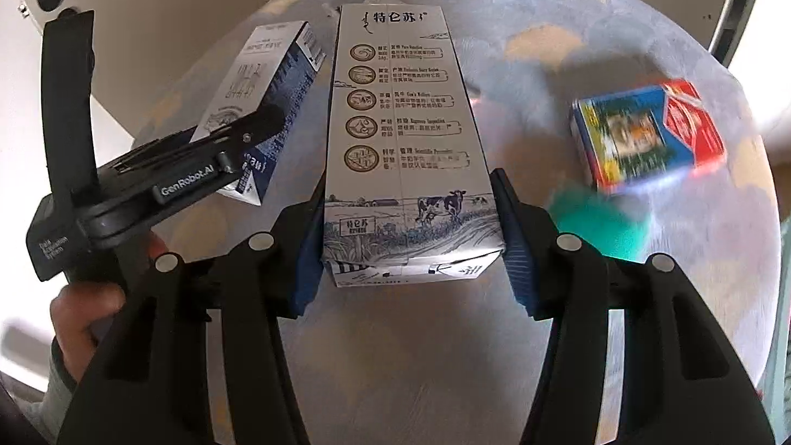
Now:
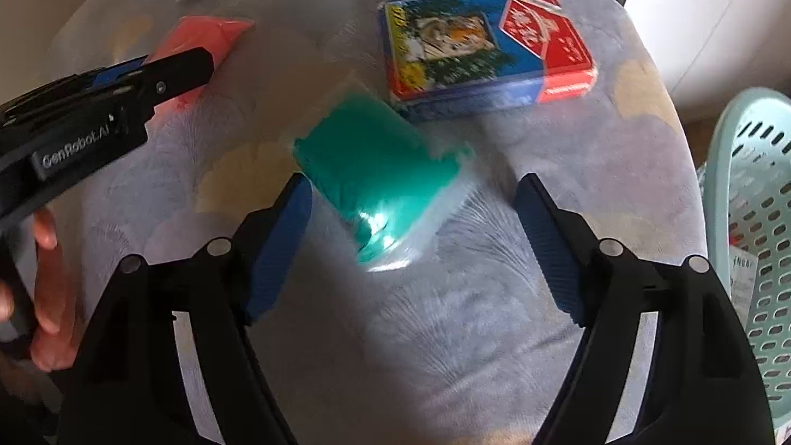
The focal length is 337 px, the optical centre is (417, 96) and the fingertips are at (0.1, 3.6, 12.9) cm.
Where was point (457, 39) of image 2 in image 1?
[637, 137]
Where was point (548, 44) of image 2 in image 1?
[696, 137]
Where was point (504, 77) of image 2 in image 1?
[669, 167]
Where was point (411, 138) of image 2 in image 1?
[620, 217]
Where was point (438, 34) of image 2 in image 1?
[623, 132]
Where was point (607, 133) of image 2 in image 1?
[725, 200]
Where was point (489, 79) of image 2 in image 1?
[660, 169]
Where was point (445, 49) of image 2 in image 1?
[630, 146]
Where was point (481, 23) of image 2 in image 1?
[651, 121]
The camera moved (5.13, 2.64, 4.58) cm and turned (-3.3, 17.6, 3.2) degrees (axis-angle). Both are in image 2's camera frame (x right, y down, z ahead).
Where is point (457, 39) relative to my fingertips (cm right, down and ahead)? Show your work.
Match in image 1: (637, 137)
Lens distortion: large, but it mostly cancels out here
Corrected for the turn = (637, 137) rotated by (3.3, -17.6, -3.2) degrees = (511, 105)
Parallax in y = 105 − 39 = 66 px
Pixels from centre = 105 − 96 = 9 px
Depth = (focal length × move down − pixels from centre × move ahead) / parallax = (337 × 2.64 − 9 × 4.58) / 66 = (889.68 − 41.22) / 66 = 848.46 / 66 = 12.9 cm
Right of the camera = (x − centre x) × depth / focal length = (457 − 417) × 12.9 / 337 = 1.5 cm
Down from the camera = (y − centre y) × depth / focal length = (39 − 96) × 12.9 / 337 = -2.2 cm
Offset = (right, down, depth) − fingertips = (1.5, -2.2, 12.9) − (0.1, 3.6, 12.9) = (1.4, -5.8, 0.0) cm
If I closed now, would that point be between the fingertips? no
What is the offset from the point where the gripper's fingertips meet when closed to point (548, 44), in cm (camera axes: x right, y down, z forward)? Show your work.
Match in image 1: (696, 137)
Lens distortion: too large to triangulate
Depth ≈ 13.3 cm
Right of the camera ≈ 5.5 cm
Down from the camera ≈ -2.2 cm
Offset = (right, down, depth) − fingertips = (5.5, -2.2, 13.3) − (0.1, 3.6, 12.9) = (5.4, -5.8, 0.4) cm
If I closed now, would that point be between the fingertips? no
